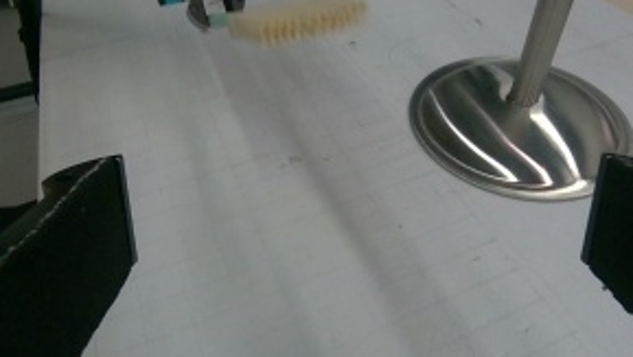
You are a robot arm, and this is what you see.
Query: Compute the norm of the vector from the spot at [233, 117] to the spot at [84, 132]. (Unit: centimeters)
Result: 10.9 cm
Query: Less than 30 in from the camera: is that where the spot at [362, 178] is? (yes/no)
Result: yes
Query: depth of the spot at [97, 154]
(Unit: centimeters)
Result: 32.7 cm
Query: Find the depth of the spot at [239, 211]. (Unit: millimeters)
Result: 290 mm
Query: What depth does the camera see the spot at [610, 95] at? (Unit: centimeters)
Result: 34.9 cm
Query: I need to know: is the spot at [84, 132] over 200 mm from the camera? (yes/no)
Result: yes
